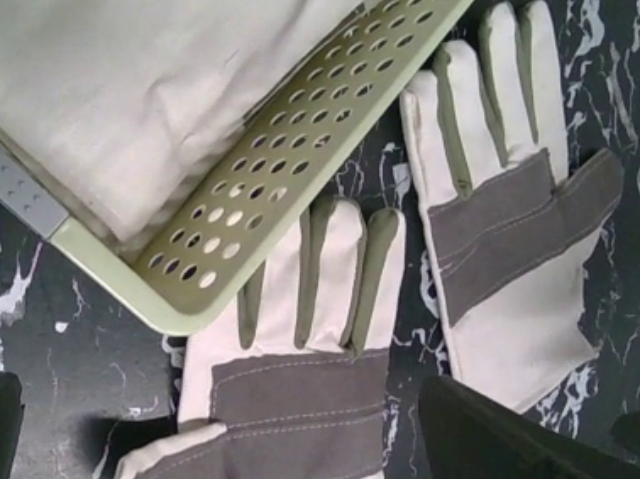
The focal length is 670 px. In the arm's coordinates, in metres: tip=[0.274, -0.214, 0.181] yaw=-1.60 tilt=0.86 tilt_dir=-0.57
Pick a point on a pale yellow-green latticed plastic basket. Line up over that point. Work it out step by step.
Pale yellow-green latticed plastic basket: pixel (192, 273)
Spot straight below the gripper: (30, 293)
Offset right in the picture ≈ 0.053 m
Offset up in the picture ≈ 0.012 m
Picture right, in the arm's axes = (cos(yaw), sin(yaw)) = (cos(-1.60), sin(-1.60)) = (-0.029, -1.000)
Picture up, in the arm's axes = (-sin(yaw), cos(yaw)) = (1.000, -0.029)
Move = offset right * picture right + offset up * picture up = 0.053 * (-0.029, -1.000) + 0.012 * (1.000, -0.029) = (0.010, -0.053) m
Target = tip + move = (0.274, -0.214) + (0.010, -0.053) = (0.284, -0.267) m
Distance to move = sqrt(0.010^2 + (-0.053)^2) = 0.054 m
Lined up to begin with (within 0.02 m)? 0.054 >= 0.02, so no
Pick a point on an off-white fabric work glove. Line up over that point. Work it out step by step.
Off-white fabric work glove: pixel (512, 227)
Spot straight below the gripper: (30, 293)
Offset right in the picture ≈ 0.305 m
Offset up in the picture ≈ 0.023 m
Picture right, in the arm's axes = (cos(yaw), sin(yaw)) = (cos(-1.60), sin(-1.60)) = (-0.029, -1.000)
Picture up, in the arm's axes = (-sin(yaw), cos(yaw)) = (1.000, -0.029)
Move = offset right * picture right + offset up * picture up = 0.305 * (-0.029, -1.000) + 0.023 * (1.000, -0.029) = (0.014, -0.306) m
Target = tip + move = (0.274, -0.214) + (0.014, -0.306) = (0.288, -0.520) m
Distance to move = sqrt(0.014^2 + (-0.306)^2) = 0.306 m
Lined up to begin with (within 0.02 m)? 0.306 >= 0.02, so no
